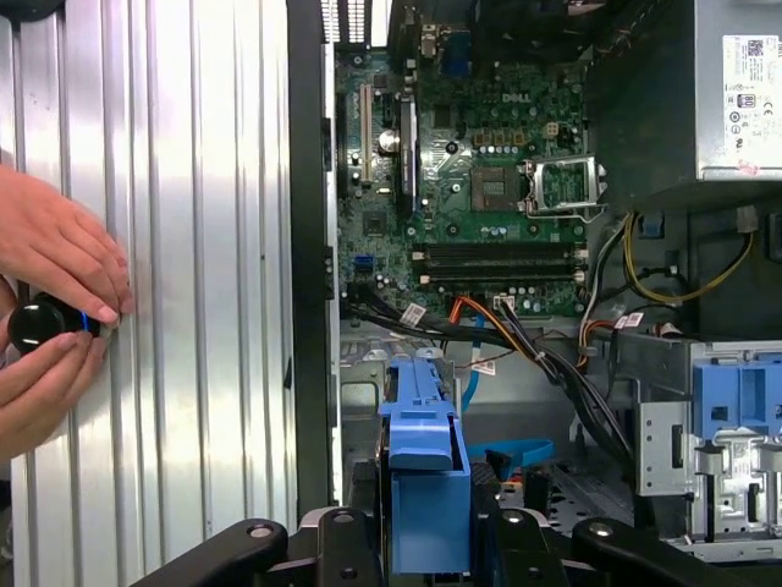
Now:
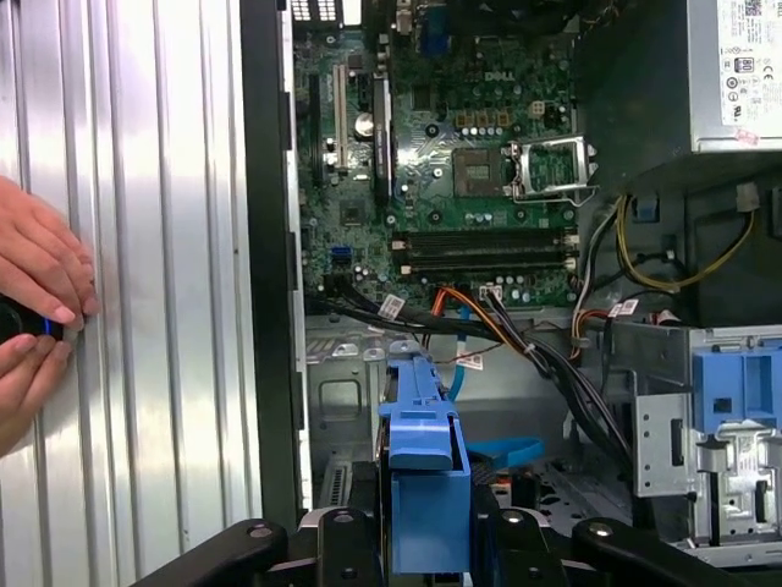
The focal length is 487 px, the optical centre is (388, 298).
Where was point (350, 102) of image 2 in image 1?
[374, 119]
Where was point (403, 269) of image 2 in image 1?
[422, 278]
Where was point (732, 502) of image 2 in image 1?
[726, 502]
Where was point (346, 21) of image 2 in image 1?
[373, 43]
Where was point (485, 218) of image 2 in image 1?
[500, 231]
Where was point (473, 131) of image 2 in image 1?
[490, 149]
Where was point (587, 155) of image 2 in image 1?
[597, 175]
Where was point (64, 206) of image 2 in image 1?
[101, 211]
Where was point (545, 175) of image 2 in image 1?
[557, 192]
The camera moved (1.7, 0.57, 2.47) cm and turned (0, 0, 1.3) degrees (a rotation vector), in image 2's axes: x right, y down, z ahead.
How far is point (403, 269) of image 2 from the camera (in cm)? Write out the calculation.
In image 1: (422, 278)
Lens distortion: small
Without the rotation = (422, 278) rotated by (0, 0, -1.3) degrees = (422, 277)
Disparity in x = 422 - 403 = 19 px
Pixels from centre = 422 - 388 = 34 px
Depth = (focal length * move right - pixels from centre * move ahead) / disparity = (487 * 1.7 - 34 * 2.47) / 19 = (827.9 - 83.98) / 19 = 743.92 / 19 = 39.2 cm
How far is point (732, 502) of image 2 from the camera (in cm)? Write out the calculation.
In image 1: (726, 502)
Lens distortion: small
Without the rotation = (726, 502) rotated by (0, 0, -1.3) degrees = (731, 494)
Disparity in y = 494 - 502 = -8 px, too small to triangulate
Depth by eye: about 28.5 cm
